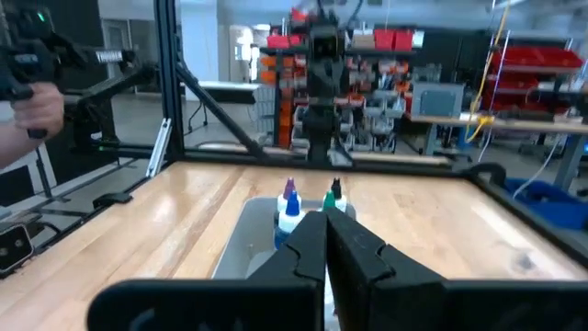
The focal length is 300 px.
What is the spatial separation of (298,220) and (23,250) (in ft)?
1.101

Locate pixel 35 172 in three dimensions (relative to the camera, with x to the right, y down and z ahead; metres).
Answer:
(-1.934, 0.040, 2.188)

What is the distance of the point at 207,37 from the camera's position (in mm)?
4428

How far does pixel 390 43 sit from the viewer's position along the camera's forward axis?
2.086 meters

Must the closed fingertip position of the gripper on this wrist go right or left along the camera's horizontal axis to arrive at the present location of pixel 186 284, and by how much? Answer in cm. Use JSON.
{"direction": "left", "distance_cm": 2.4}

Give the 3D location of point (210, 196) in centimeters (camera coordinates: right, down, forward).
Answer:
(-16.3, 5.6, 57.0)

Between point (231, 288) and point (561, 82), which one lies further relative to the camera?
point (561, 82)

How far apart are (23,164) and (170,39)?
2.200 m

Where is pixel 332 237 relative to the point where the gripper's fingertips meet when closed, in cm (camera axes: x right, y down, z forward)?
(0.0, 0.2, -2.3)

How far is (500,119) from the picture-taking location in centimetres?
214.7

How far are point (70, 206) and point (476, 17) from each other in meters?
5.038

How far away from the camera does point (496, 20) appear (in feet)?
12.957

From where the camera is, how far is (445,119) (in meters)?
2.119

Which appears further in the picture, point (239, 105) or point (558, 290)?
point (239, 105)

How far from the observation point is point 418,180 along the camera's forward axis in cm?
70.2

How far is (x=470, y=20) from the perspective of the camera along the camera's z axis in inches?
156.52

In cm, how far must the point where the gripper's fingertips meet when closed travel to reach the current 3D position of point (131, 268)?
34.8

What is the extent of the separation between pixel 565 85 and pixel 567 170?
1.719 m

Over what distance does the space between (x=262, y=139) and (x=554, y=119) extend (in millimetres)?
2361

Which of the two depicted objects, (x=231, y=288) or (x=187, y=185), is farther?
(x=187, y=185)

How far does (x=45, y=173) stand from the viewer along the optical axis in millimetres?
2262

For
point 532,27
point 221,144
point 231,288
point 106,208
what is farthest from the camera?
point 532,27

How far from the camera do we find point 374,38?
6.858 feet

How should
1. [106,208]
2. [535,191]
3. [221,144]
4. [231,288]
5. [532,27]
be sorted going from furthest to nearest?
1. [532,27]
2. [535,191]
3. [221,144]
4. [106,208]
5. [231,288]

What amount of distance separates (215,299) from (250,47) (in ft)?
15.755

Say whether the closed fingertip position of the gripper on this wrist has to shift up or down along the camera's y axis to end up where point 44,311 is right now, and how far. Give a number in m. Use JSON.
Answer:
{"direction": "down", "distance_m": 0.126}

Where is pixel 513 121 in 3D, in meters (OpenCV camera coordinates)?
(1.565, -0.325, 2.126)
